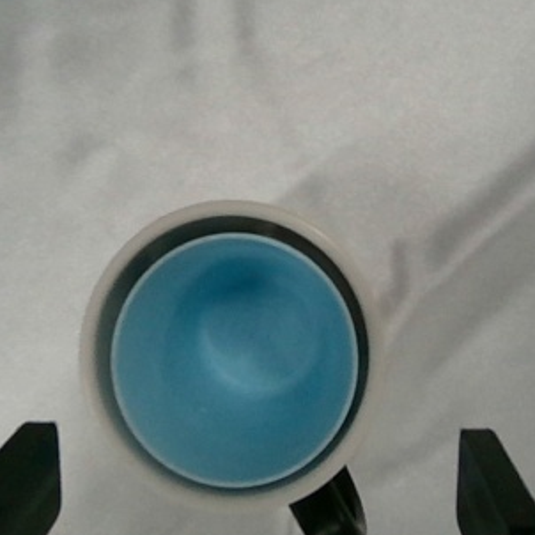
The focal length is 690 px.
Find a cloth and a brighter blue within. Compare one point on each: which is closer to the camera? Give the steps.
Cloth: pixel (523, 25), depth ~ 29.9 cm
Brighter blue within: pixel (236, 356), depth ~ 25.0 cm
Compare the depths: 25.0 < 29.9
Closer: brighter blue within
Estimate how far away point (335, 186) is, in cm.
29.7
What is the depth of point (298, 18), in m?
0.30
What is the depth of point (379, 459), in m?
0.29
